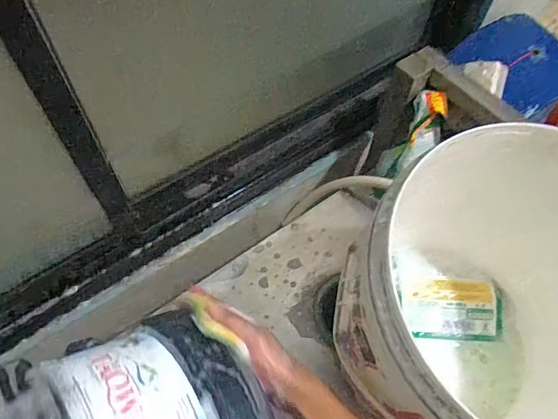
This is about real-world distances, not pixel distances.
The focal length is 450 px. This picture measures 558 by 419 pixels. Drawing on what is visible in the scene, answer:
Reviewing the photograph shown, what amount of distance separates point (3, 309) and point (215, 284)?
0.290m

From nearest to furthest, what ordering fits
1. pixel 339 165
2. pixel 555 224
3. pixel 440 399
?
pixel 440 399 → pixel 555 224 → pixel 339 165

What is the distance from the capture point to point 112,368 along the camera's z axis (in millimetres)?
391

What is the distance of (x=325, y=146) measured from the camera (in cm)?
84.0

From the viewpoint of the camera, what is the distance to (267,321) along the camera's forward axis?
675mm

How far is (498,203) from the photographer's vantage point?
600 millimetres

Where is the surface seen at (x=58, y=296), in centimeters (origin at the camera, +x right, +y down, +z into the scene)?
(-32.3, 12.7, 65.4)

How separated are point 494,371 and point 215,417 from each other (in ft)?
1.438

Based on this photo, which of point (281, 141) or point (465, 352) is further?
point (281, 141)

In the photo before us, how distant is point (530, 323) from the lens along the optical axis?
63.5 centimetres

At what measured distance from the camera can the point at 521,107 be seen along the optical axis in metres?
0.719

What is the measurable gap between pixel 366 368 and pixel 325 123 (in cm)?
46.4

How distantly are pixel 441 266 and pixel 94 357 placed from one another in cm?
51.5

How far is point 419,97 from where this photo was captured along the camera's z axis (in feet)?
2.207

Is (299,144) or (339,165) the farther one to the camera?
(339,165)

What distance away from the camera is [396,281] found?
65.2 cm

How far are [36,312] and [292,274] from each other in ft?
1.250

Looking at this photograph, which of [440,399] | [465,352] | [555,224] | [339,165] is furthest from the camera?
[339,165]

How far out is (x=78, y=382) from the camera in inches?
14.45

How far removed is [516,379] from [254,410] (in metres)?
0.435

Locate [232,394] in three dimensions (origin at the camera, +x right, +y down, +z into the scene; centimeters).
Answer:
(-4.1, 16.2, 39.3)

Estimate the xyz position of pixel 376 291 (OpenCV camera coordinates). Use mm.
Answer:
(82, 69, 378)

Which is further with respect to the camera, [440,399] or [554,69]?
[554,69]
